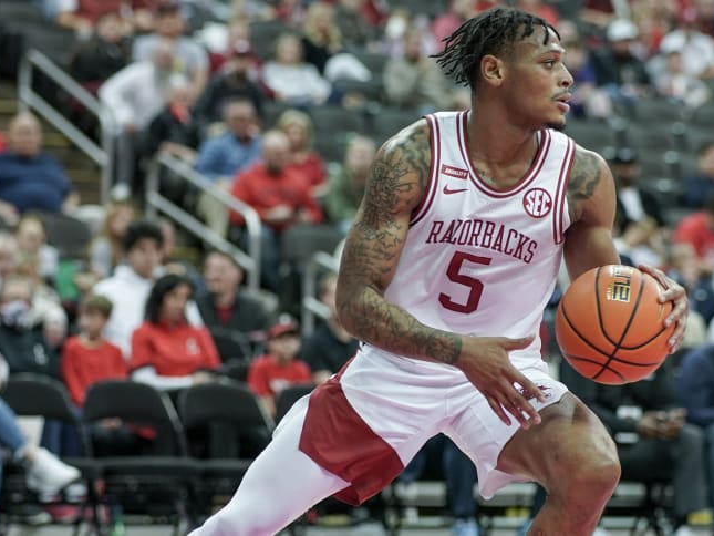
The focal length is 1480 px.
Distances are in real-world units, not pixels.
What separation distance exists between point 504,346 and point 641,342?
1.86 ft

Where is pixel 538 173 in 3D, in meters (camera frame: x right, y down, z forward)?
(0.62, -0.32, 5.02)

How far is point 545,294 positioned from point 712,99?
517 inches

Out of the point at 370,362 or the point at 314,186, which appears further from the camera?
the point at 314,186

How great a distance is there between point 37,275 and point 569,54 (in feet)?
24.9

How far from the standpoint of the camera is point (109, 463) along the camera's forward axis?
28.0 ft

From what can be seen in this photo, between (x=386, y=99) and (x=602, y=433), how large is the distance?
1053cm

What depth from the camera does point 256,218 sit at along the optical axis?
37.8 ft

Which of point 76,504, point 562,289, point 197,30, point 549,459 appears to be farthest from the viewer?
point 197,30

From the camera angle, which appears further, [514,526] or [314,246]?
[314,246]

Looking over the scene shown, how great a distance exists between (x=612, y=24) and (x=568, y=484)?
1511 centimetres

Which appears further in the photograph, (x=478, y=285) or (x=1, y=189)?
(x=1, y=189)

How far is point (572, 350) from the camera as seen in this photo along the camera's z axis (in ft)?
16.2

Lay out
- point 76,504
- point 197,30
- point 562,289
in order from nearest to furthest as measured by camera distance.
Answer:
1. point 76,504
2. point 562,289
3. point 197,30

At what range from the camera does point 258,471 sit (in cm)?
496

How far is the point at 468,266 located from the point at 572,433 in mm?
684

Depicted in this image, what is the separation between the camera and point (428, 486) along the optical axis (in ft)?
31.8

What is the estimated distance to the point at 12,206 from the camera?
11915 mm

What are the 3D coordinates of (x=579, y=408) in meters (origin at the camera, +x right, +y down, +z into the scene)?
(0.73, 0.46, 4.82)

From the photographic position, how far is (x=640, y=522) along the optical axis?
9.94 meters

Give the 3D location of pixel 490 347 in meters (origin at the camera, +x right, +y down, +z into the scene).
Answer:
(0.41, 0.24, 4.49)

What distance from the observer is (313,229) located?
11789 mm

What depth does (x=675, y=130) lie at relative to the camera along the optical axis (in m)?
16.2
